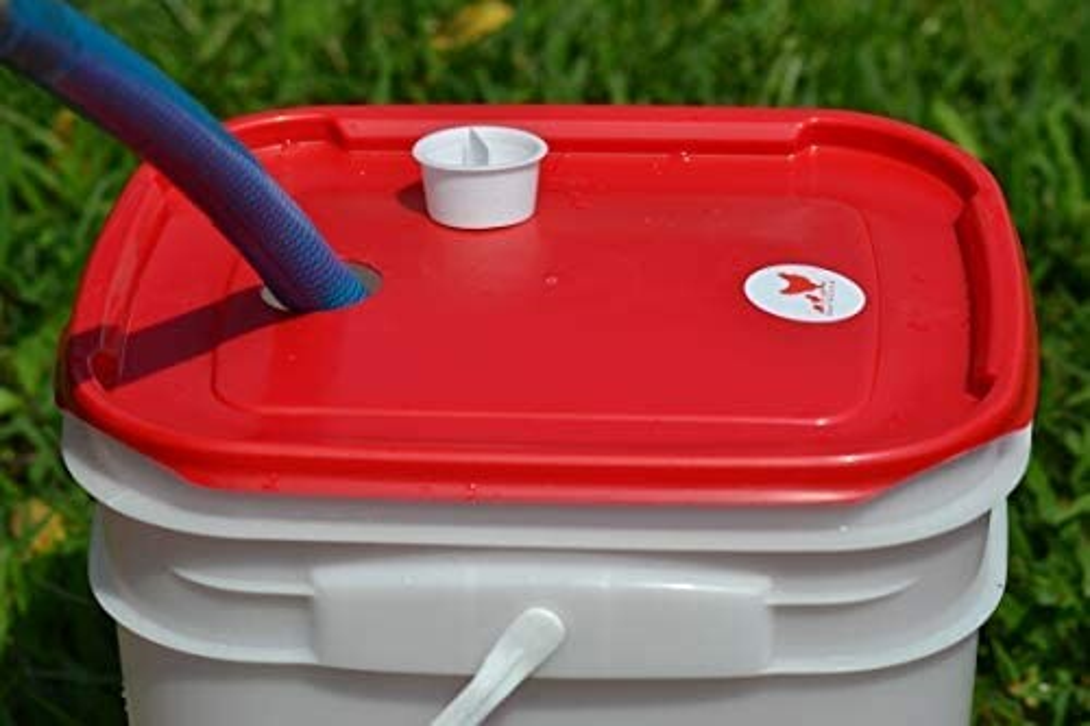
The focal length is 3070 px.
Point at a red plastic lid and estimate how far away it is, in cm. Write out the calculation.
Position in the image: (576, 317)
Edge pixels: (66, 343), (1027, 297)
Size in pixels = sqrt((1027 - 66)^2 + (343 - 297)^2) = 962 px
True size: about 29.9 cm
Distance from the camera = focal length * true size / size in pixels = 3070 * 29.9 / 962 = 95.4 cm
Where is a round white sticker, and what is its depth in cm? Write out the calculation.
Position in the image: (805, 293)
Edge pixels: (746, 284), (866, 301)
Size in pixels = sqrt((866 - 746)^2 + (301 - 284)^2) = 121 px
True size: about 3.8 cm
Distance from the camera = focal length * true size / size in pixels = 3070 * 3.8 / 121 = 96.4 cm
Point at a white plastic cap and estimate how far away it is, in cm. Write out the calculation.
Position in the image: (480, 175)
Edge pixels: (424, 175), (537, 175)
Size in pixels = 537 - 424 = 113 px
True size: about 3.7 cm
Distance from the camera = focal length * true size / size in pixels = 3070 * 3.7 / 113 = 100.5 cm
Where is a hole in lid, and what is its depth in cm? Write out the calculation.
Position in the image: (358, 271)
Edge pixels: (262, 299), (380, 275)
Size in pixels = sqrt((380 - 262)^2 + (299 - 275)^2) = 120 px
True size: about 3.9 cm
Distance from the camera = focal length * true size / size in pixels = 3070 * 3.9 / 120 = 99.8 cm
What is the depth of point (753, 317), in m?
0.96
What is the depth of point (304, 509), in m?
0.90
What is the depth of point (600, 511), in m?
0.89
